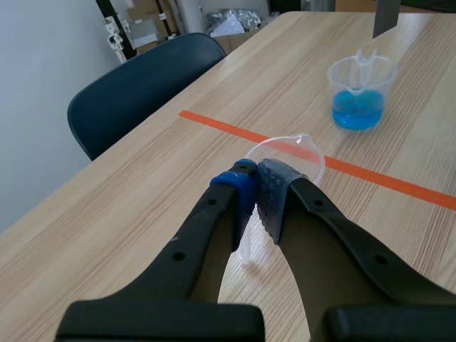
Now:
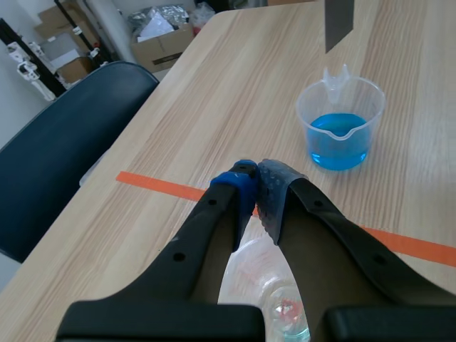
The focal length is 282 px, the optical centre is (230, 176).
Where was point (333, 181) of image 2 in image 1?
[346, 136]
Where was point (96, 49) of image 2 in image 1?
[173, 35]
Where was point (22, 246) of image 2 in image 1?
[98, 149]
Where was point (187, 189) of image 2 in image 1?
[232, 127]
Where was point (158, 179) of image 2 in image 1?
[210, 118]
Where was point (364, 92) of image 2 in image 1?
[385, 69]
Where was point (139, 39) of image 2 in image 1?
[211, 34]
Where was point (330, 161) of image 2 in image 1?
[346, 118]
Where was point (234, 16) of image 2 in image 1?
[300, 16]
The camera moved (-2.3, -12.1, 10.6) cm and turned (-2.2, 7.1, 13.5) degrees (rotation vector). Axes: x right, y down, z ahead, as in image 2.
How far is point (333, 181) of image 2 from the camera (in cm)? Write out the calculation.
Same point in image 1: (346, 136)
Lens distortion: small
With the camera's turn undone = (346, 136) rotated by (2.2, -7.1, -13.5) degrees = (295, 106)
Disparity in y = 106 − 181 = -75 px
Pixels from centre = 106 − 176 = -70 px
Depth = (focal length × move down − pixels from centre × move ahead) / disparity = (282 × (-12.1) − (-70) × 10.6) / (-75) = (-3412.2 − (-742)) / (-75) = -2670.2 / (-75) = 35.6 cm
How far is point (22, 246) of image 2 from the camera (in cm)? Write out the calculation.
Same point in image 1: (98, 149)
Lens distortion: small
With the camera's turn undone = (98, 149) rotated by (2.2, -7.1, -13.5) degrees = (48, 174)
Disparity in y = 174 − 246 = -72 px
Pixels from centre = 174 − 176 = -2 px
Depth = (focal length × move down − pixels from centre × move ahead) / disparity = (282 × (-12.1) − (-2) × 10.6) / (-72) = (-3412.2 − (-21.2)) / (-72) = -3391 / (-72) = 47.1 cm
